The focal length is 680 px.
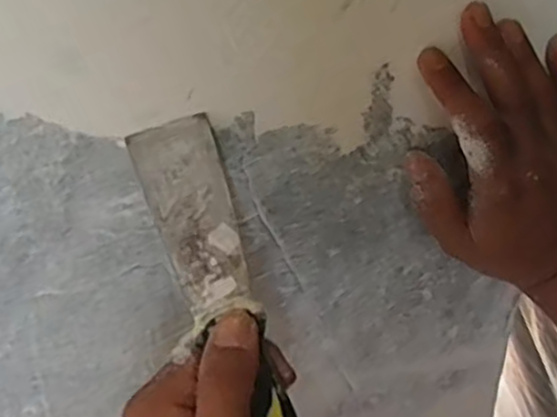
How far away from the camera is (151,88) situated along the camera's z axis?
1.034 feet

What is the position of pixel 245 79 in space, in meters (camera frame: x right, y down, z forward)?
(-0.015, -0.062, 0.323)

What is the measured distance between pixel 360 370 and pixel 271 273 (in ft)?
0.355

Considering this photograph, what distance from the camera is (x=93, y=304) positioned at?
0.380m

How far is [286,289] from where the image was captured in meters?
0.403

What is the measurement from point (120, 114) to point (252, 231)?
0.313 feet

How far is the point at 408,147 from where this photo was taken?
36.2cm

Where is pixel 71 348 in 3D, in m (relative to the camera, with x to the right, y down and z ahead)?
(-0.103, 0.069, 0.394)

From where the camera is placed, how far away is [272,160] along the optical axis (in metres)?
0.350

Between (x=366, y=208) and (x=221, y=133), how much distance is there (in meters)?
0.097

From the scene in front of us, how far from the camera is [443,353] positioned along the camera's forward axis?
1.533 ft

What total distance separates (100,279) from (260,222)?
0.270 feet

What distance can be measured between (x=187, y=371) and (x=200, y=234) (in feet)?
0.193

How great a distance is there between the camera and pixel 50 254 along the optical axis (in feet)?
1.173

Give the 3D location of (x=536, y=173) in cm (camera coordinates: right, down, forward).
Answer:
(13.5, -1.7, 33.9)

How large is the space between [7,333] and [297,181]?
0.521ft

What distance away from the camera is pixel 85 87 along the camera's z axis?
1.018ft

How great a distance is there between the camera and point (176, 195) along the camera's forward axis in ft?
1.077
